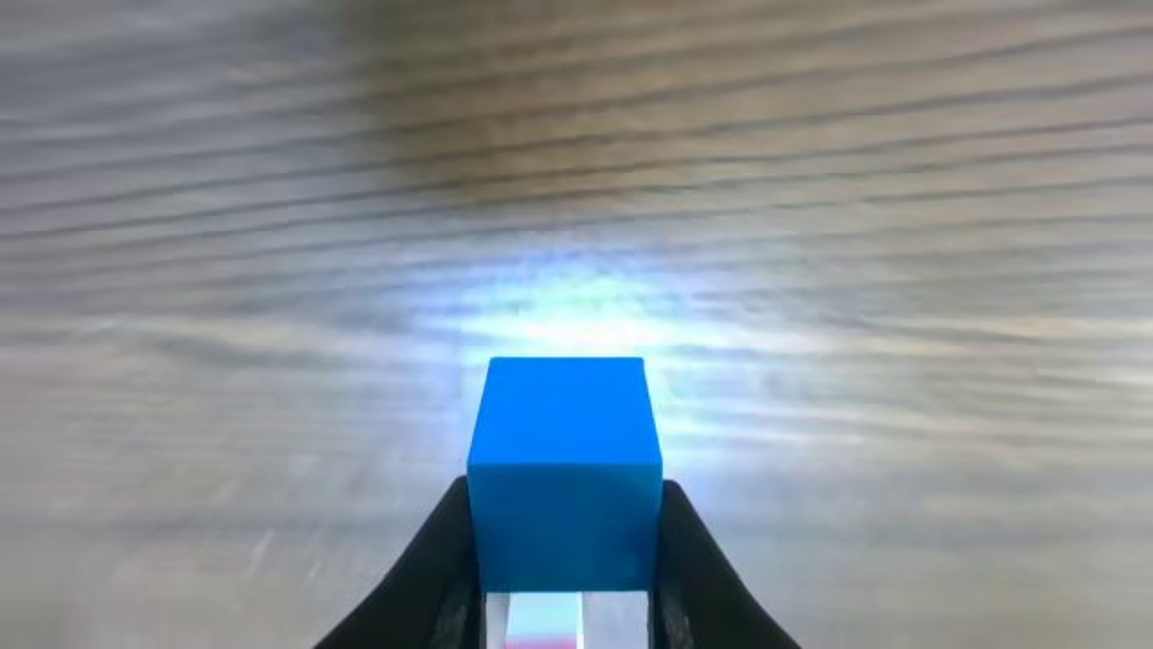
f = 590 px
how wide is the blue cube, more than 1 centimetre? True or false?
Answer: True.
